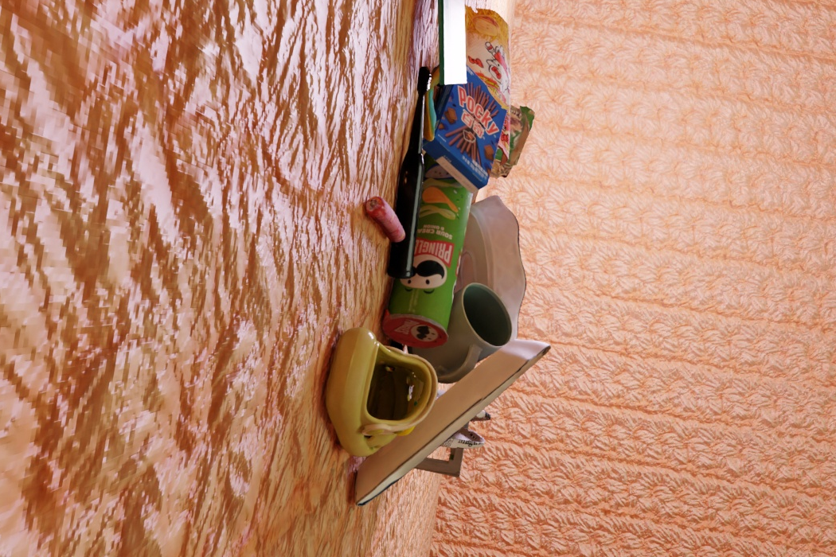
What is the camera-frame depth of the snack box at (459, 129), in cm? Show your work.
Edges: (434, 97), (496, 153)
Real span parallel to the image plane ≈ 9.9 cm
Span in pixels = √((496 - 434)² + (153 - 97)²) = 84 px
Focal length ≈ 730 px
Distance from the camera = focal length × real span / span in pixels = 730 × 9.9 / 84 = 86.0 cm
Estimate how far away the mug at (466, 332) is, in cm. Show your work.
Edges: (431, 364), (501, 300)
Real span parallel to the image plane ≈ 11.0 cm
Span in pixels = √((501 - 431)² + (364 - 300)²) = 95 px
Distance from the camera = focal length × real span / span in pixels = 730 × 11.0 / 95 = 84.5 cm
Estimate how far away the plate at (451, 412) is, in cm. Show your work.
Edges: (354, 499), (543, 341)
Real span parallel to the image plane ≈ 26.7 cm
Span in pixels = √((543 - 354)² + (499 - 341)²) = 246 px
Distance from the camera = focal length × real span / span in pixels = 730 × 26.7 / 246 = 79.2 cm
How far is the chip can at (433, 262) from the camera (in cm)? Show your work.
Edges: (451, 176), (407, 346)
Real span parallel to the image plane ≈ 20.0 cm
Span in pixels = √((451 - 407)² + (346 - 176)²) = 176 px
Distance from the camera = focal length × real span / span in pixels = 730 × 20.0 / 176 = 83.0 cm
